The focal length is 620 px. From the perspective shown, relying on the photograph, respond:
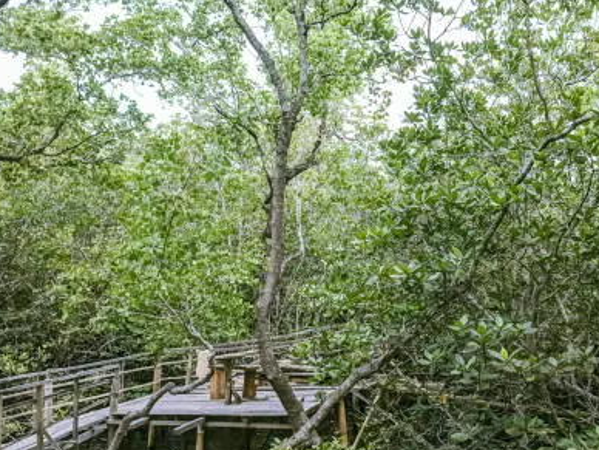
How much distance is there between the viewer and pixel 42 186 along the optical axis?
632 inches

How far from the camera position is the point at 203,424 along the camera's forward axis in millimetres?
10137

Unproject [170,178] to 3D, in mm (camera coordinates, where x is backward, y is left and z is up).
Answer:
(-9861, 1966, 723)

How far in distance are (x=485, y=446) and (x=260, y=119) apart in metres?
4.96

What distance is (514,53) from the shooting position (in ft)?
16.5

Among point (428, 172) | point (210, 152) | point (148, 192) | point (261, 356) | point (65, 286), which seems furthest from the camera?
point (65, 286)

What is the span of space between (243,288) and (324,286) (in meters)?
11.4

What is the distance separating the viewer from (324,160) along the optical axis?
45.0ft

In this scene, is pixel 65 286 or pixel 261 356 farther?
pixel 65 286

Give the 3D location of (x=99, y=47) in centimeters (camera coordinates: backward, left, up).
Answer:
(-945, 291, 262)

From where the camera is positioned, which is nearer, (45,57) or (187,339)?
(45,57)

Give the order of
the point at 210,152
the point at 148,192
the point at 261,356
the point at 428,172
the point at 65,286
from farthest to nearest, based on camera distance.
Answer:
the point at 65,286, the point at 210,152, the point at 148,192, the point at 261,356, the point at 428,172

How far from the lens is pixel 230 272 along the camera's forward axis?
12.1 meters

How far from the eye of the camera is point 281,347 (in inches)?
463

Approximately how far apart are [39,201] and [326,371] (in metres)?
12.4

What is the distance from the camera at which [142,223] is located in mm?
9178

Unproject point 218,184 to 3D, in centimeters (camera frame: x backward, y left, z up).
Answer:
(-1344, 169, 86)

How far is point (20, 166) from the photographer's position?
9927 mm

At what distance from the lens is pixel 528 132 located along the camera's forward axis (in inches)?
179

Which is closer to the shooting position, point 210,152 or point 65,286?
point 210,152

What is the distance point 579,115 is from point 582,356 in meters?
1.65

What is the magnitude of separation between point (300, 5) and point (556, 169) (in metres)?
4.04

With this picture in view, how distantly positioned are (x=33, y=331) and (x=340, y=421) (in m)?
10.5
